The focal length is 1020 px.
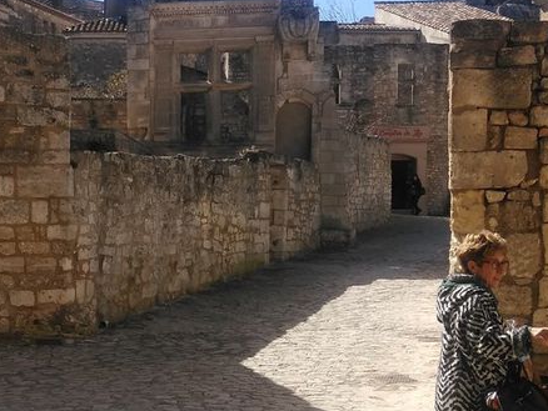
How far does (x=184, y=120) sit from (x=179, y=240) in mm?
10894

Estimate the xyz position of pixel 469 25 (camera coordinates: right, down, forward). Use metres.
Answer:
(1.29, -1.19, 7.08)

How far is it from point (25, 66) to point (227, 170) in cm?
697

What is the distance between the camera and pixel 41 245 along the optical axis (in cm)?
1066

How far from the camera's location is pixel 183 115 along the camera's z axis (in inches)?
992

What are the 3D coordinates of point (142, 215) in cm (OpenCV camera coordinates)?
(-173, 13, 1324)

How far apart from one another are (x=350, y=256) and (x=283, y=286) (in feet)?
17.2

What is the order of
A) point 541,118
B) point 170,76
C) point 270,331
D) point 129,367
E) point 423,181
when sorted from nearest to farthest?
1. point 541,118
2. point 129,367
3. point 270,331
4. point 170,76
5. point 423,181

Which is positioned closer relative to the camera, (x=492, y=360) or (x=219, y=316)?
(x=492, y=360)

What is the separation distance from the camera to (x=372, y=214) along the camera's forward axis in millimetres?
27502

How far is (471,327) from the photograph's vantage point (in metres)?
4.83

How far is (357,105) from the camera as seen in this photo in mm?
37368

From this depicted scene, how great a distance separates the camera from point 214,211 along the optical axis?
54.3ft

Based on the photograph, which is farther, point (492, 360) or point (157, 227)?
point (157, 227)

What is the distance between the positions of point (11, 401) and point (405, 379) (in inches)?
146

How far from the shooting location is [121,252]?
1251 cm

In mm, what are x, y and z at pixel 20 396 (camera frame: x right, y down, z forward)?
(-2013, 1523, 7874)

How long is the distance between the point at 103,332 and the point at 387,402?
161 inches

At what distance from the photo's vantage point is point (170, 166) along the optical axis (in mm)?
14487

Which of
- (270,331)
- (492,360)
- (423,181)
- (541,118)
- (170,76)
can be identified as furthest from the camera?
(423,181)

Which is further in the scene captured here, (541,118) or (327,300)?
(327,300)

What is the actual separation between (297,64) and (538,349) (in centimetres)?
1759

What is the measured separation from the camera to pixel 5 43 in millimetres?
10567
